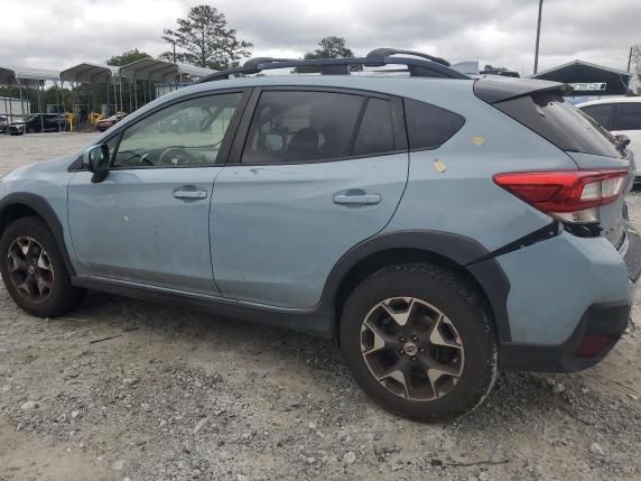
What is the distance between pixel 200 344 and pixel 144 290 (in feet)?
1.60

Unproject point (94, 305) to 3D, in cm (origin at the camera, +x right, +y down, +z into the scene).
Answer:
(-169, 49, 425)

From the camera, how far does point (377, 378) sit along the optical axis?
108 inches

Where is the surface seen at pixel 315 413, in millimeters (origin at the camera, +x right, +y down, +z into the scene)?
(-26, 853, 2840)

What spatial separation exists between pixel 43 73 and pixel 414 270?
115 ft

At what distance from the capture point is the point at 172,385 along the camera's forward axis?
3.08 meters

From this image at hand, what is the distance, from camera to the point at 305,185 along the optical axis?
279 centimetres

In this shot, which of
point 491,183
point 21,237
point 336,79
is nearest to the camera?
point 491,183

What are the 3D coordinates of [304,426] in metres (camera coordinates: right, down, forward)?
(-0.08, 0.88, 2.73)

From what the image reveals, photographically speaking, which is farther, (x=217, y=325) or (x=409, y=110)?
(x=217, y=325)

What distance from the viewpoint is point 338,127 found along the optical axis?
9.28ft

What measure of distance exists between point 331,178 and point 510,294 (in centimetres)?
96

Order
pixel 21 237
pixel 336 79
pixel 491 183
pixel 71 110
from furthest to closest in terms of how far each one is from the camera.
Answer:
pixel 71 110 → pixel 21 237 → pixel 336 79 → pixel 491 183

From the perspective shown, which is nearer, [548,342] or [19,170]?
[548,342]

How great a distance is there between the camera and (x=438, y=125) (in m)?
2.61

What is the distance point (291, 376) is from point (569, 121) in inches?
76.2

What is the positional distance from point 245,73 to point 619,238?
2179 millimetres

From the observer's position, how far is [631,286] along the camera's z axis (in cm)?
249

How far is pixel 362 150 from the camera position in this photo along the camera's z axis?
8.96 ft

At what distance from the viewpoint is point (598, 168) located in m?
2.42

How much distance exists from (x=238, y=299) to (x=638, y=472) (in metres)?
2.00

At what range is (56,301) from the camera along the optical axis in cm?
384

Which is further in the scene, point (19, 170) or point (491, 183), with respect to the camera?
point (19, 170)
